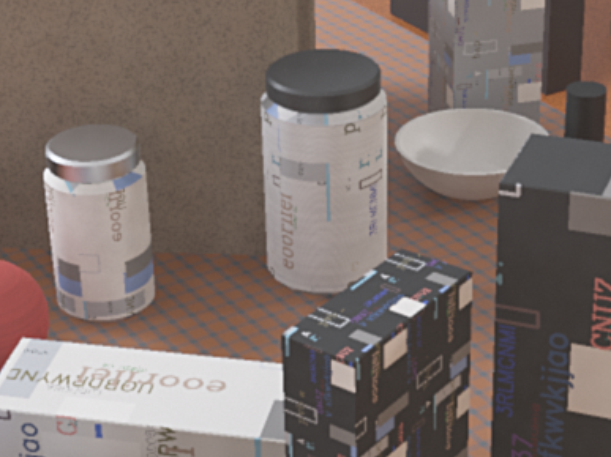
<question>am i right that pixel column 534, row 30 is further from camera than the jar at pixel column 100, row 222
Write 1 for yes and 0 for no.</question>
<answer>1</answer>
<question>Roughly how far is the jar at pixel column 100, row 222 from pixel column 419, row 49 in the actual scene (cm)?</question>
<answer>About 49.8 centimeters</answer>
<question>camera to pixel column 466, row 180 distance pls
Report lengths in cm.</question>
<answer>About 118.8 centimeters</answer>
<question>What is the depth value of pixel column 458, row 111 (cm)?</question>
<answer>About 127.6 centimeters</answer>
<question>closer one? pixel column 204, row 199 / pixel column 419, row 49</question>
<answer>Pixel column 204, row 199</answer>
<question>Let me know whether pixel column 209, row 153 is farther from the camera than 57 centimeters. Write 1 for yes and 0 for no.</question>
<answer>1</answer>
